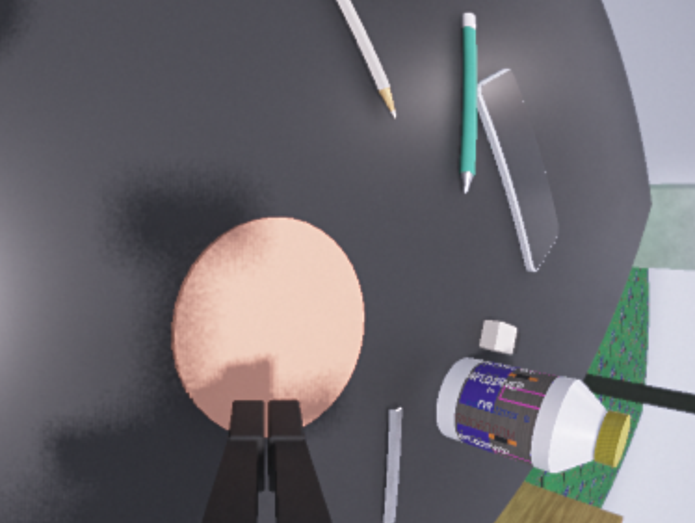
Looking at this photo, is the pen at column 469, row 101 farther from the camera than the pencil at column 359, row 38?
yes

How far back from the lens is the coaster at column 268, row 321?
The depth is 17.9 centimeters.

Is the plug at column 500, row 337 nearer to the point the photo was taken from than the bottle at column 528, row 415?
no

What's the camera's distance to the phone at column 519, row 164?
Depth: 32.6 centimeters.

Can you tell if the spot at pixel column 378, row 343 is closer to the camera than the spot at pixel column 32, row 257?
no

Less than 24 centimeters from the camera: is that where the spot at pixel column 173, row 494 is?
yes

